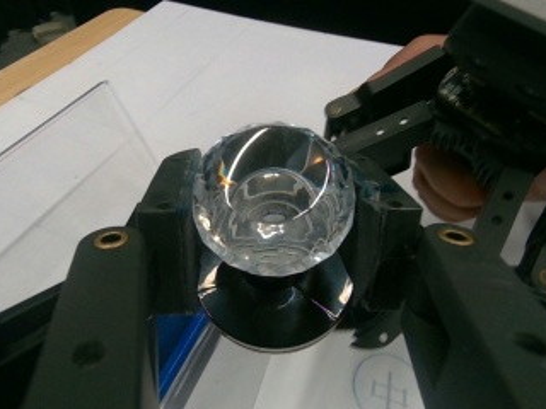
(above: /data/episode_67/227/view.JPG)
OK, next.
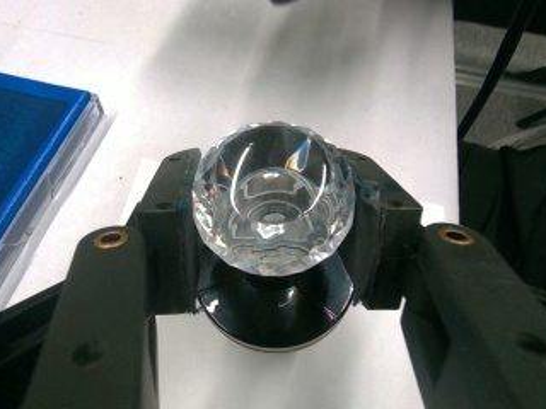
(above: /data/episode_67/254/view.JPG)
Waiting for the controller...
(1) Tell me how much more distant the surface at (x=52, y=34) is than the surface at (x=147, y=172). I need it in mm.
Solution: 43
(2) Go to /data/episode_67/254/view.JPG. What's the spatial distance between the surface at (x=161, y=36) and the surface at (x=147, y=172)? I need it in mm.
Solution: 103
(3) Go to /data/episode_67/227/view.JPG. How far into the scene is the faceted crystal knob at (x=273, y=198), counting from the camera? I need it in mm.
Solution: 98
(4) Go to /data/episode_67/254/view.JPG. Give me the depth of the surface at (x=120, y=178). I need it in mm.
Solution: 174
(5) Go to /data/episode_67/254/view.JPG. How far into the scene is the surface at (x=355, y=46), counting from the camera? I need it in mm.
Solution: 235
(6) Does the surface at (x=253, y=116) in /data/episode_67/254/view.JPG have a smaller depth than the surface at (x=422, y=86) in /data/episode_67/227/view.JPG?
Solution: Nope
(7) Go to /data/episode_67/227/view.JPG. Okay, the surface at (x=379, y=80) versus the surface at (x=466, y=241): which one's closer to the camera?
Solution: surface at (x=466, y=241)
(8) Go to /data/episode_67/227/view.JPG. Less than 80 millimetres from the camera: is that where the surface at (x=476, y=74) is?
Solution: Nope
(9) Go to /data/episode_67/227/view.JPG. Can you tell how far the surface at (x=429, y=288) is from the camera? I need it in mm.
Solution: 74
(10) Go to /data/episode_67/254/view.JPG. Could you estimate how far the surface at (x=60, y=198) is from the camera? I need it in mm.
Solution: 166
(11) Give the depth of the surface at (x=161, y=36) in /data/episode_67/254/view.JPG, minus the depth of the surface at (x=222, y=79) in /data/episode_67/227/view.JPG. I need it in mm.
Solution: -181
